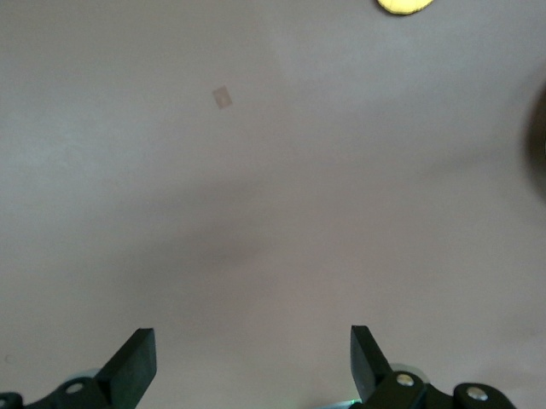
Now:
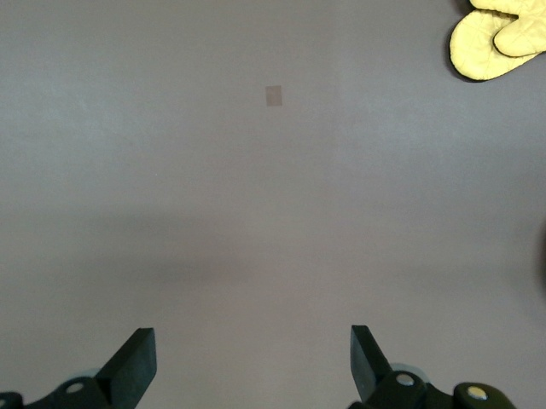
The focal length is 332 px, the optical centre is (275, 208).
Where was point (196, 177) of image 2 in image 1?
[182, 193]
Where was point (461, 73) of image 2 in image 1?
[393, 12]
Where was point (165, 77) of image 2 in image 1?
[121, 115]
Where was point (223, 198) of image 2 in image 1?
[211, 204]
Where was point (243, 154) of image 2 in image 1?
[215, 160]
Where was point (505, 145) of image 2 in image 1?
[460, 66]
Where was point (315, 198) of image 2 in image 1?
[292, 177]
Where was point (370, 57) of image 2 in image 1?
[299, 27]
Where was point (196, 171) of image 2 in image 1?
[180, 188]
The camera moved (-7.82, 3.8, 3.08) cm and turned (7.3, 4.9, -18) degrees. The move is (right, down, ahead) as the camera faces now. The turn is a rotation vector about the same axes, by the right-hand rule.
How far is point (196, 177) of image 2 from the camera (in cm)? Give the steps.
Match in image 1: (182, 193)
Lens distortion: small
With the camera's turn undone = (182, 193) rotated by (-7.3, -4.9, 18) degrees = (154, 202)
Disparity in x = 154 − 196 = -42 px
Pixels from centre = 154 − 275 = -121 px
Depth = (focal length × move right − pixels from centre × move ahead) ÷ disparity = (332 × (-7.82) − (-121) × 3.08) ÷ (-42) = (-2596.24 − (-372.68)) ÷ (-42) = -2223.56 ÷ (-42) = 52.9 cm
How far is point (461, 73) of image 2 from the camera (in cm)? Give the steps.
Match in image 1: (393, 12)
Lens distortion: small
With the camera's turn undone = (393, 12) rotated by (-7.3, -4.9, 18) degrees = (400, 107)
Disparity in x = 400 − 461 = -61 px
Pixels from centre = 400 − 275 = 125 px
Depth = (focal length × move right − pixels from centre × move ahead) ÷ disparity = (332 × (-7.82) − 125 × 3.08) ÷ (-61) = (-2596.24 − 385) ÷ (-61) = -2981.24 ÷ (-61) = 48.9 cm
